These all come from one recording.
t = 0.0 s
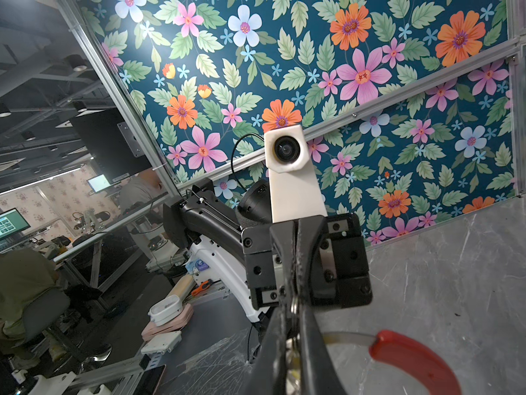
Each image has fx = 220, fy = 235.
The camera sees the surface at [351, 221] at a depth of 184mm.
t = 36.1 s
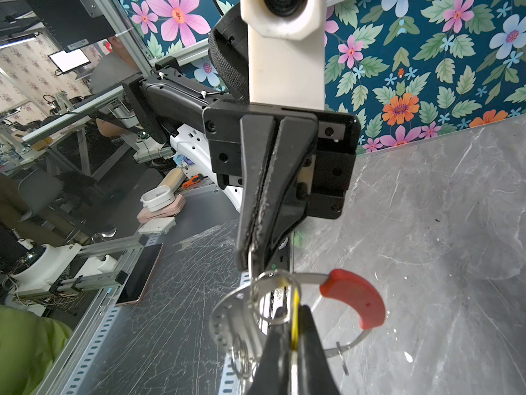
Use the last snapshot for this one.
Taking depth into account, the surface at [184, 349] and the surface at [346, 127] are 521mm apart.
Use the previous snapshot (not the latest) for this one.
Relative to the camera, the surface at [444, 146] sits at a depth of 598mm.
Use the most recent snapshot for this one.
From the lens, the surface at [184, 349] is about 483mm away.
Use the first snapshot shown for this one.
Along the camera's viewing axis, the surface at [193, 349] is 678mm out.
